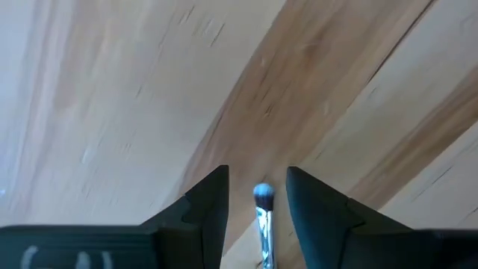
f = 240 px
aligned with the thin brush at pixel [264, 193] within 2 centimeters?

Yes.

